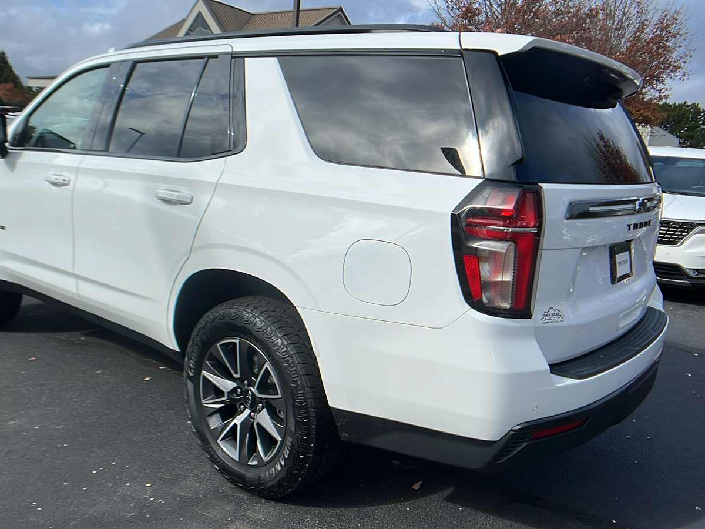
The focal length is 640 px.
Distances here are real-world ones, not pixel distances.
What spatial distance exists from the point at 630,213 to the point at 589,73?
597 mm

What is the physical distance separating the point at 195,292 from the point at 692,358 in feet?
14.0

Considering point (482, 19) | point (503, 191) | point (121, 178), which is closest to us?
point (503, 191)

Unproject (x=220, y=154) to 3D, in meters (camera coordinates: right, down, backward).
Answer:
(-0.59, -0.49, -2.81)

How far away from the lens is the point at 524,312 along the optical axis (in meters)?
2.15

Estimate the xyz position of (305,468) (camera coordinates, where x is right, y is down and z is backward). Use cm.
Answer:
(-19, 80, -250)

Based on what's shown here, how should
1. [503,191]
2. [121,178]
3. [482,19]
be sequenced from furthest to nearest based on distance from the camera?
[482,19] → [121,178] → [503,191]

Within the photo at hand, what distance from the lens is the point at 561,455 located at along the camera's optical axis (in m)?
3.41

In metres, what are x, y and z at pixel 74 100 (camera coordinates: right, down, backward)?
(-1.65, -0.97, -3.77)

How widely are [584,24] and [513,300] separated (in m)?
20.1

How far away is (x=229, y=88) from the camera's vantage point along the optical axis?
2.89m

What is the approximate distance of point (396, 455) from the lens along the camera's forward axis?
128 inches

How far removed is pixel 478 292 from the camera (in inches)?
83.3

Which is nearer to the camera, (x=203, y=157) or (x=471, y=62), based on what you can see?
(x=471, y=62)

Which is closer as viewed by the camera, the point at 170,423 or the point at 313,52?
the point at 313,52

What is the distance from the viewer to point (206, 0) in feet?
98.5

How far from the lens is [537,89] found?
2.43 metres

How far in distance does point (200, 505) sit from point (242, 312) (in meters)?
0.84

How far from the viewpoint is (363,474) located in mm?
3021

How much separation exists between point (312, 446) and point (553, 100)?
1637 mm

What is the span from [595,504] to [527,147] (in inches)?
67.2

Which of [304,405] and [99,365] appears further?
[99,365]

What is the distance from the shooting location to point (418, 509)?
2.75 meters
